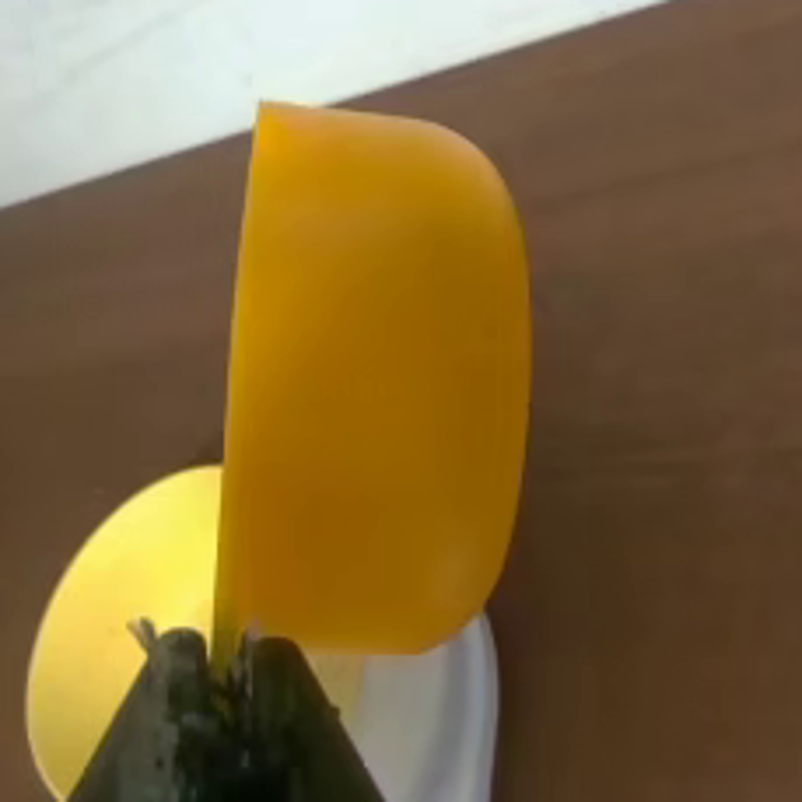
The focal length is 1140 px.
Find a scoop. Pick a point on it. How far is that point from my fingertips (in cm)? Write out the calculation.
Where the fingertips would meet: pixel (240, 692), depth ≈ 9.5 cm
Scoop: pixel (379, 341), depth ≈ 11.7 cm
Ahead = object depth - fingertip depth = 11.7 - 9.5 = 2.2 cm
Right of the fingertips ≈ 1.4 cm
Down from the fingertips ≈ -2.8 cm
Distance = √(ahead² + right² + down²) = √(2.2² + 1.4² + (-2.8)²) = 3.8 cm
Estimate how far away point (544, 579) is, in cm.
39.5
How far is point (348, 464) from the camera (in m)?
0.114
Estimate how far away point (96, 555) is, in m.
0.412
